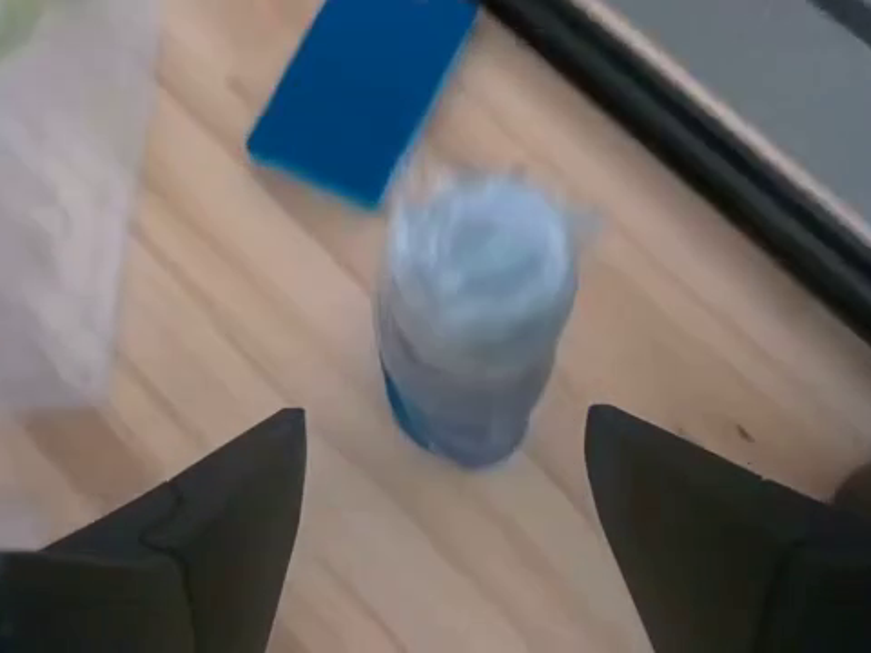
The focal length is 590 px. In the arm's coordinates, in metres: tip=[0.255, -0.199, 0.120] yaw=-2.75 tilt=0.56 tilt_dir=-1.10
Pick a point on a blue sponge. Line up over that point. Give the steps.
Blue sponge: pixel (349, 107)
Going straight down, the gripper lands at: (437, 440)
Gap right in the image ≈ -0.036 m
Gap up in the image ≈ 0.141 m
Image right, in the arm's axes = (cos(yaw), sin(yaw)) = (cos(-2.75), sin(-2.75)) = (-0.924, -0.382)
Image up, in the arm's axes = (-sin(yaw), cos(yaw)) = (0.382, -0.924)
Move = gap right × image right + gap up × image up = -0.036 × (-0.924, -0.382) + 0.141 × (0.382, -0.924) = (0.087, -0.117) m
New position = tip + move = (0.255, -0.199) + (0.087, -0.117) = (0.342, -0.316) m
Distance to move = √(0.087² + (-0.117)²) = 0.146 m
Lined up to begin with (within 0.02 m)? 0.146 ≥ 0.02, so no
